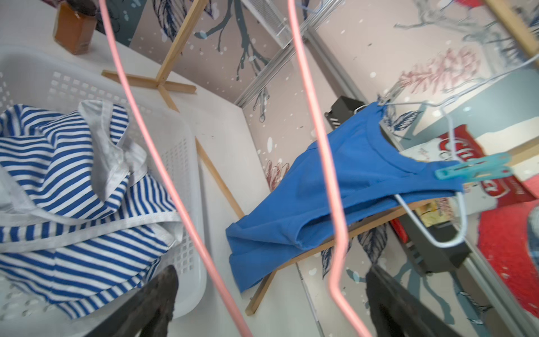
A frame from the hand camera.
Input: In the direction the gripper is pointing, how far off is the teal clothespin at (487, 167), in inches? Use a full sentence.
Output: Counting only the direction the gripper points, the teal clothespin at (487, 167) is ahead of the jaw tips by 4.2 in.
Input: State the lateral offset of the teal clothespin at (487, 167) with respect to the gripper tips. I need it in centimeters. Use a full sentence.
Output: The lateral offset of the teal clothespin at (487, 167) from the gripper fingertips is 21.6 cm right.
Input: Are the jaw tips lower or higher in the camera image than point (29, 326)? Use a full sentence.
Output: In the camera image, the jaw tips appear higher than point (29, 326).
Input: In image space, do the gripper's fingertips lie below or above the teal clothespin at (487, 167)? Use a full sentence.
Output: In the picture, the gripper's fingertips are below the teal clothespin at (487, 167).
